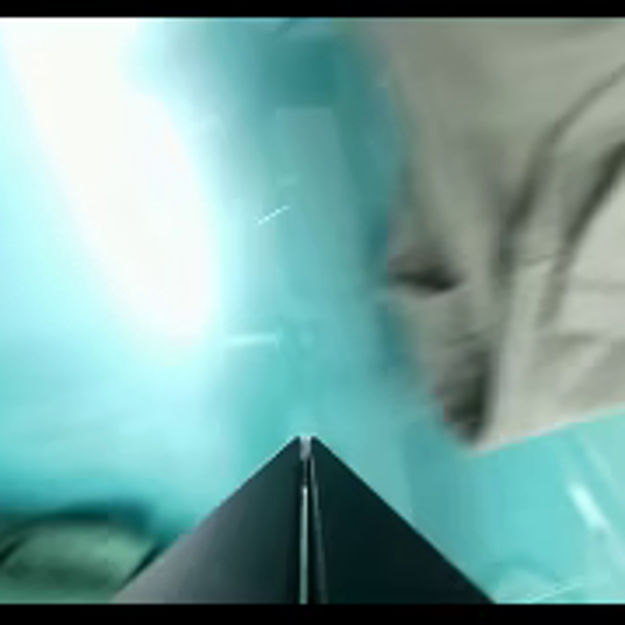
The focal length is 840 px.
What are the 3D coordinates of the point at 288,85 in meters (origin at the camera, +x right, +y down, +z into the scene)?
(-0.008, -0.077, 0.285)

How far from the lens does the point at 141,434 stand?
0.35 m

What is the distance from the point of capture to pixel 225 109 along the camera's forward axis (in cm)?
28.8

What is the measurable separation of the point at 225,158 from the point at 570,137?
124 millimetres

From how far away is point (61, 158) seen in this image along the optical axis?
0.952ft

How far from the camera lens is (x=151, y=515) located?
1.218ft

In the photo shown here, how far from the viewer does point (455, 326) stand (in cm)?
33.5

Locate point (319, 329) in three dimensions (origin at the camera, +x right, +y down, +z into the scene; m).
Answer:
(0.003, 0.007, 0.333)

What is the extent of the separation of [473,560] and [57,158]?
26.3cm

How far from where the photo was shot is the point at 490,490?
38.0cm

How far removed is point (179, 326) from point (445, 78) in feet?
0.44

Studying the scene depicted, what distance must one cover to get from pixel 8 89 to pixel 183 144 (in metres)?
0.06

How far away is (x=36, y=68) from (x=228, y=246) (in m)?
0.09

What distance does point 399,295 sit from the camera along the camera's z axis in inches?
12.91

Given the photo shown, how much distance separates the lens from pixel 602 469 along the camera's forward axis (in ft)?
1.25

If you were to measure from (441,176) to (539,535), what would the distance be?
19.0cm

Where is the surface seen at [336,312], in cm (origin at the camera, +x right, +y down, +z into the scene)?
(1.0, 0.0, 32.9)

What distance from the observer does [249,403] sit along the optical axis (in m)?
0.35
